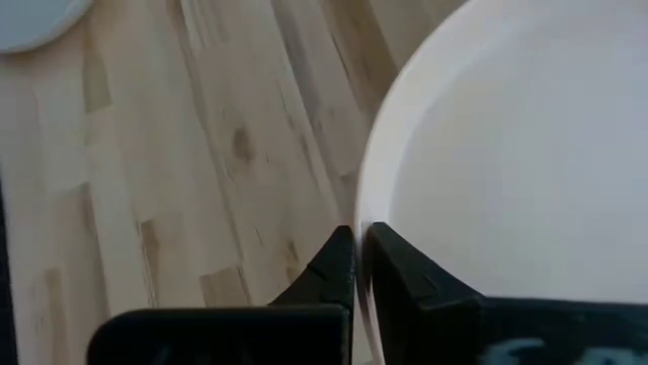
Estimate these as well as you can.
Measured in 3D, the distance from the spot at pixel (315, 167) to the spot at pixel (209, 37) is 17 centimeters.
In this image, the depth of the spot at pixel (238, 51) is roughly 31 centimeters.
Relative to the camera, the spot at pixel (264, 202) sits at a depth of 28 centimeters.
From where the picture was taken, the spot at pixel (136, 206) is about 30 centimeters away.
